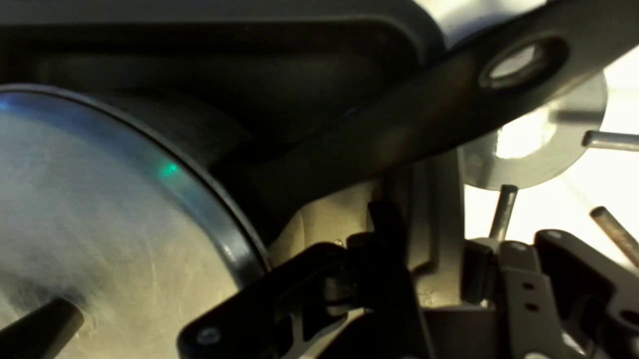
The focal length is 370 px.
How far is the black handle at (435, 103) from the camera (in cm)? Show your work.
True span ≈ 1.9 cm
Edge pixels: (420, 73), (456, 145)
Apparent span = sqrt((456 - 420)^2 + (145 - 73)^2) = 80 px
Depth = focal length * true span / apparent span = 370 * 1.9 / 80 = 8.8 cm
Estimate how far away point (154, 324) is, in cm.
12.9
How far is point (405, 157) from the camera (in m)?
0.09
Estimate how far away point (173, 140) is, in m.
0.11
